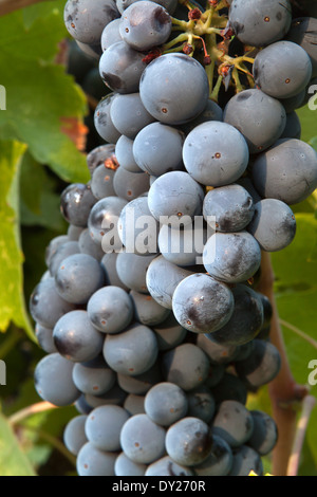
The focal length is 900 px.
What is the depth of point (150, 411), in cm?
25.6
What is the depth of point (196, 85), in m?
0.21
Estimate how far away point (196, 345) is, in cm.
26.1
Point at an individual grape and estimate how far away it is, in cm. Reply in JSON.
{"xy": [174, 89], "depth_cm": 20.6}
